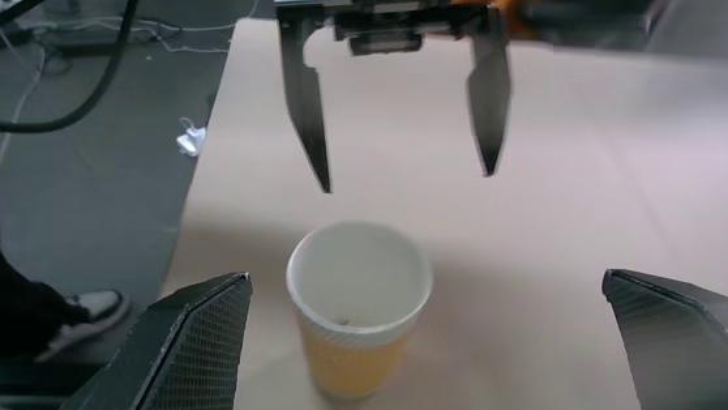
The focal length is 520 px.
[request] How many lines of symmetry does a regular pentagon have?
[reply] A regular pentagon has five lines of symmetry.
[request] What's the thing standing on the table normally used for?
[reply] It's normally used for holding a drink.
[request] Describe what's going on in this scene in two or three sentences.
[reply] A paper cup with a white rim and a yellow-orange lower part stands on a pale tabletop, with dark gripper jaws at the left and right edges of the view. Another dark two-fingered gripper reaches in from the top. Off to the left there's a grey floor with cables and someone's shoe.
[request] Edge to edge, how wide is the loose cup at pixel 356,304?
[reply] 6.6cm.
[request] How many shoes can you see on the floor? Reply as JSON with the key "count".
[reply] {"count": 1}
